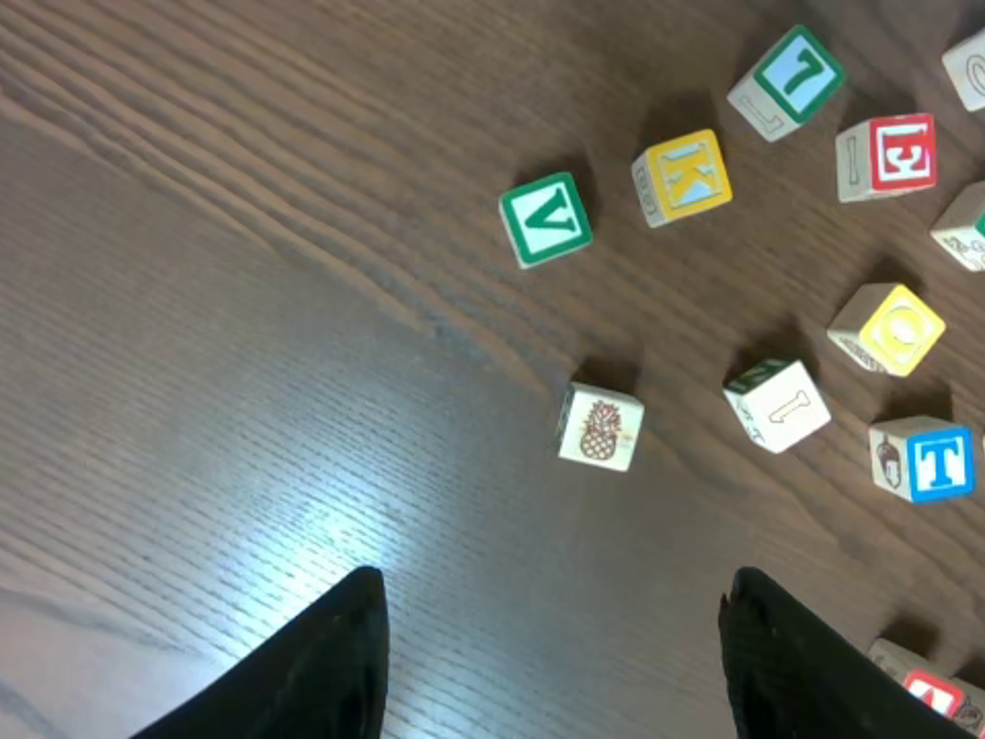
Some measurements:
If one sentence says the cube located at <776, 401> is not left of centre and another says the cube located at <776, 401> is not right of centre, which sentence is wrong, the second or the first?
The second
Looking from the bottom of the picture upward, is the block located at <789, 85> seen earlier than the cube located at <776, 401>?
No
